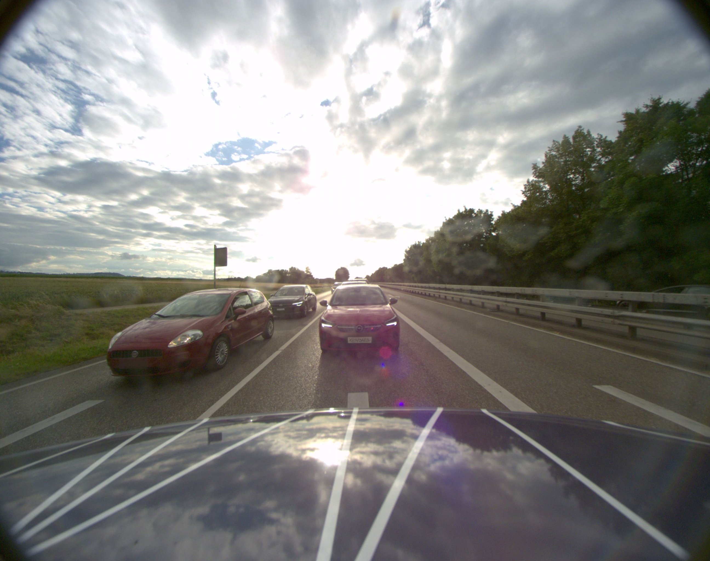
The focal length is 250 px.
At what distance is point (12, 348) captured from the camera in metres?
6.98

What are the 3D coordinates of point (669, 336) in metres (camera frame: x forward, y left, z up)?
(4.53, -5.70, -0.96)

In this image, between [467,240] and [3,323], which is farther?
[467,240]

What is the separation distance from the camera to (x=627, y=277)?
16.4 meters

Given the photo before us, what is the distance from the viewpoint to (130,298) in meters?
15.9

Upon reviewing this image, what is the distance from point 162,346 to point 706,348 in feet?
28.3

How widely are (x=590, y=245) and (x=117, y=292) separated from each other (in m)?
32.5

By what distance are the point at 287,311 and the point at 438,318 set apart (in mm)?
6354

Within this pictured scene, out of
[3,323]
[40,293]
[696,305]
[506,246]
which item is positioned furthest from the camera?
[506,246]

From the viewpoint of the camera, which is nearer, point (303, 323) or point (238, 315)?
point (238, 315)

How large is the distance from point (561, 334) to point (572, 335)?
8.8 inches

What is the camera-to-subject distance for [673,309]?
4.59m

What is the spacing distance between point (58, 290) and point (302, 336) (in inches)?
752

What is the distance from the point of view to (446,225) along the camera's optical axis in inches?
1666

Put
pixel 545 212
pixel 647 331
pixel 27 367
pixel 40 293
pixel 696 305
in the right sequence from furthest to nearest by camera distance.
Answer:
pixel 545 212 > pixel 40 293 > pixel 27 367 > pixel 647 331 > pixel 696 305

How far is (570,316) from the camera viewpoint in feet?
22.0

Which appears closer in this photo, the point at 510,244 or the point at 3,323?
the point at 3,323

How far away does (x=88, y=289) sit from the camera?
1764 cm

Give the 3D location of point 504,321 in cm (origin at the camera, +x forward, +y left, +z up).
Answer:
(906, -538, -138)

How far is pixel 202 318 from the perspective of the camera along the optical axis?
5800 mm

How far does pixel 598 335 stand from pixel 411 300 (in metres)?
12.9

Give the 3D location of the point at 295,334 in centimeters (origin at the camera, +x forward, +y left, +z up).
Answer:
(814, 197, -167)

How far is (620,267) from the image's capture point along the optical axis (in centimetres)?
1640
